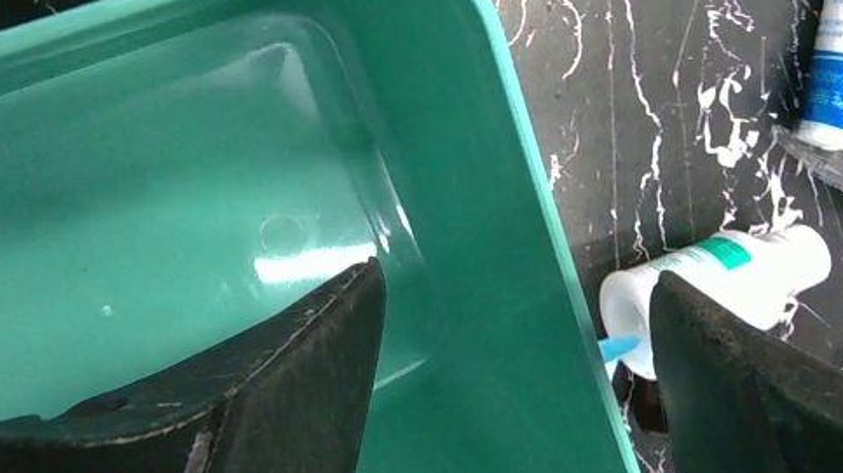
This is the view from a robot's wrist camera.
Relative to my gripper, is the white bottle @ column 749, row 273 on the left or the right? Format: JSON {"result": "right"}
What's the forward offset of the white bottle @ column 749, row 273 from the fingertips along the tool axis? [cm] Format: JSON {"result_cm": 7.4}
